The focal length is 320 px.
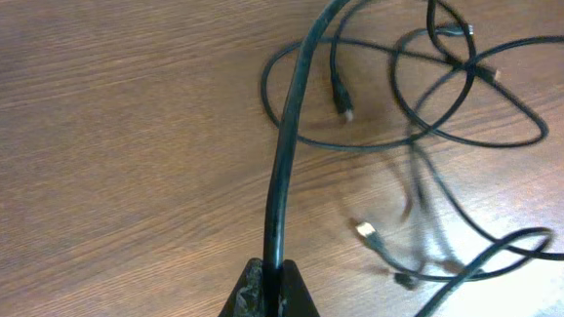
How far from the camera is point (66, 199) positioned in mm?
287

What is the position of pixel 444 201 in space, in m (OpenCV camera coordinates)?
(0.182, 0.048, 0.355)

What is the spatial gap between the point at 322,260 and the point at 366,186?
91 millimetres

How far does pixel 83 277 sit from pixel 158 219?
0.081m

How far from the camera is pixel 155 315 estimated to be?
0.286 metres

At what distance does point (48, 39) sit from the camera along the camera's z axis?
0.305m

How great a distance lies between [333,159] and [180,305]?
20.8cm

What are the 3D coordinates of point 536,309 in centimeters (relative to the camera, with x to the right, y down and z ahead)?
(28.9, 17.2, 35.6)

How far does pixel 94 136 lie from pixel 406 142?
32.4 cm

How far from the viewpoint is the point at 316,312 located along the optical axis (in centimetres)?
6.4

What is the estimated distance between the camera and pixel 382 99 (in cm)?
35.9

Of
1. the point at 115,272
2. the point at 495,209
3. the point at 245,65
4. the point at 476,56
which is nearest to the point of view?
the point at 115,272

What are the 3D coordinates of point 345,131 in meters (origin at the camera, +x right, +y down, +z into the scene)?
(0.069, -0.030, 0.346)

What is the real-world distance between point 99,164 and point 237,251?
0.156 metres

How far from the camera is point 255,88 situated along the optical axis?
1.099 feet

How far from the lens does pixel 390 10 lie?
0.379 meters

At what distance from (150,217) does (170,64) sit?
0.154 m

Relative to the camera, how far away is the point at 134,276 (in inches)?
11.33

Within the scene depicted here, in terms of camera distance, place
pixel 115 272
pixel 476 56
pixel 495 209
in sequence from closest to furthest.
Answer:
1. pixel 115 272
2. pixel 495 209
3. pixel 476 56

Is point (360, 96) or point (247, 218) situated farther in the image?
point (360, 96)

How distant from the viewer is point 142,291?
28.7cm

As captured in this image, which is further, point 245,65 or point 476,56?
point 476,56
